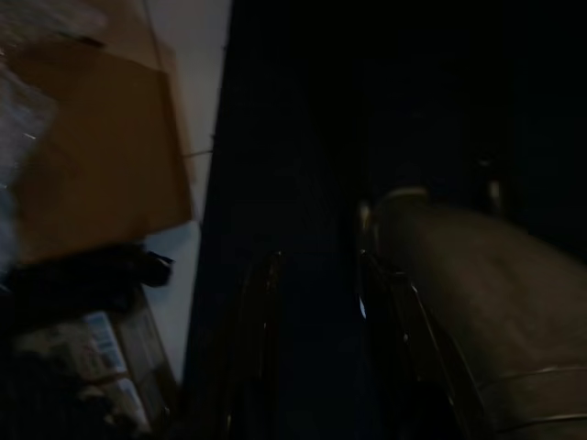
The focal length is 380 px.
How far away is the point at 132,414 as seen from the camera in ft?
1.85

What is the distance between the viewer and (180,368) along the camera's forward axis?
2.314 feet

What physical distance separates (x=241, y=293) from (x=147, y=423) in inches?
23.94

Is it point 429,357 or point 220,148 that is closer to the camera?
point 429,357

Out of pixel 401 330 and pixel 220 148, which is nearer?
pixel 401 330

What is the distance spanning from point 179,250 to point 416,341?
0.65 meters

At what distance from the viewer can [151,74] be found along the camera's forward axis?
1.864ft

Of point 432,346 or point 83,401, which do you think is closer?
point 432,346

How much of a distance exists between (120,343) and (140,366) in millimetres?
51

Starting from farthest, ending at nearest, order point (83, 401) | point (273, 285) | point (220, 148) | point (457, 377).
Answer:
point (220, 148)
point (83, 401)
point (273, 285)
point (457, 377)

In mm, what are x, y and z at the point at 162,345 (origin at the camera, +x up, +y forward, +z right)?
(-230, 672, -240)

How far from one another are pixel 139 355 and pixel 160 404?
94mm

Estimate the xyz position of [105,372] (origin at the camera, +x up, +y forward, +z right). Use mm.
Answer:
(-235, 565, -290)

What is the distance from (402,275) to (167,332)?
2.258 feet

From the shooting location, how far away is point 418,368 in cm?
6.9

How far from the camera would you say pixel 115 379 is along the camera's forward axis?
0.57 m

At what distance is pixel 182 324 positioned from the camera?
69.9 centimetres

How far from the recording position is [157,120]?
0.58m

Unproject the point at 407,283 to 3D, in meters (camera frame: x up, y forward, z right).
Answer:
(-0.016, 0.089, 0.027)

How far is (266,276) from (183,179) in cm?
54.5

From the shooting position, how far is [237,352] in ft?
0.23

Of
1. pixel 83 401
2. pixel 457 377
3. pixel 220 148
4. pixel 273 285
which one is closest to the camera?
pixel 457 377

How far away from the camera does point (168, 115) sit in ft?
1.90
